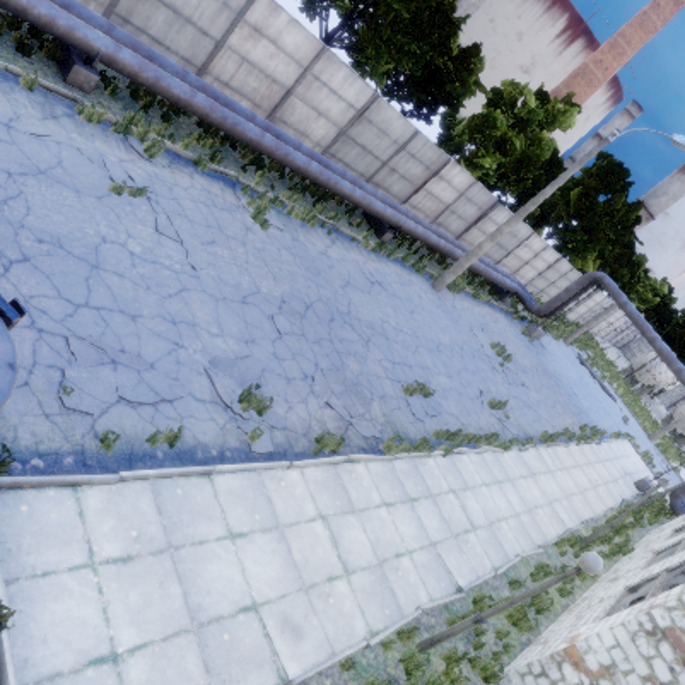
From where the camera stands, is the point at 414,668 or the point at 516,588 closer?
the point at 414,668

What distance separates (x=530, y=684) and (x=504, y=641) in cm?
132

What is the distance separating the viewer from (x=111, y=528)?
664 centimetres

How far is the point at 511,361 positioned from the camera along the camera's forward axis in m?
25.3

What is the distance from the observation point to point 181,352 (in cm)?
954

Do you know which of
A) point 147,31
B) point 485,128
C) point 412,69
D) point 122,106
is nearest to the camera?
point 122,106

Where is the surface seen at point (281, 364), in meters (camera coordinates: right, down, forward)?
(-1.26, 0.48, 11.47)

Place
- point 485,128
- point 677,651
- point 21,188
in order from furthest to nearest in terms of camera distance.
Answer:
point 485,128, point 21,188, point 677,651

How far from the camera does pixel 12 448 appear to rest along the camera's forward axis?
645 centimetres

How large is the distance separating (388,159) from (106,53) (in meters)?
12.8

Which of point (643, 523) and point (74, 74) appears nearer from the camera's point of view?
point (74, 74)

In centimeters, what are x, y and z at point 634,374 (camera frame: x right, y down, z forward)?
(2931, 331, 5349)

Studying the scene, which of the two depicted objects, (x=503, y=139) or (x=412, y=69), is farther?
(x=503, y=139)

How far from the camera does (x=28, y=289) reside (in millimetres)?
8097

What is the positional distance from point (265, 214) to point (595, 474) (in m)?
18.2

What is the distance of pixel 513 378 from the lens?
23581 mm

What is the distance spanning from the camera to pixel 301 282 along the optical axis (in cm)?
1464

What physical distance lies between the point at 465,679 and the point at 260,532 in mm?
4244

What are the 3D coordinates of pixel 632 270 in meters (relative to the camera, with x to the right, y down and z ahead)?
(28.13, -6.87, 51.95)

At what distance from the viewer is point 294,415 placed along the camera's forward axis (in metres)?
10.7

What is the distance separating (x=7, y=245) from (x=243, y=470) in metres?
4.88

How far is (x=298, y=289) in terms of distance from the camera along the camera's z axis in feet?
46.7

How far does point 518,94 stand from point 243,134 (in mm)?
18526
